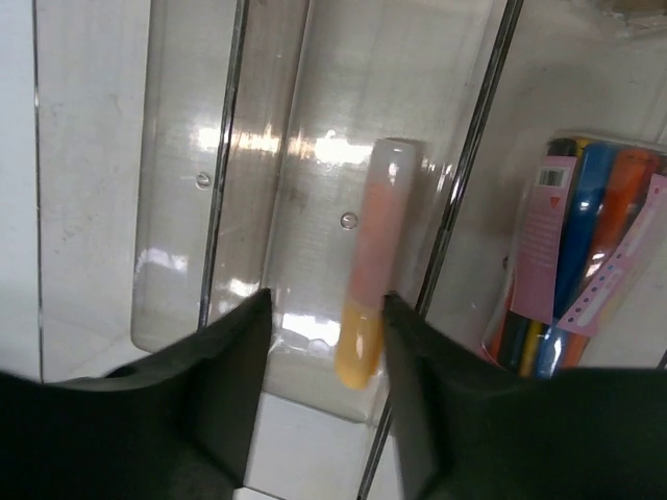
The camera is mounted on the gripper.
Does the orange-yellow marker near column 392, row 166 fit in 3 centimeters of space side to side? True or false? true
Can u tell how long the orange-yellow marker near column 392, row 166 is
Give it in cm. 11 centimeters
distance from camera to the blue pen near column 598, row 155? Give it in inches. 5 inches
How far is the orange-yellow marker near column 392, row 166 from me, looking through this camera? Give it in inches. 6 inches
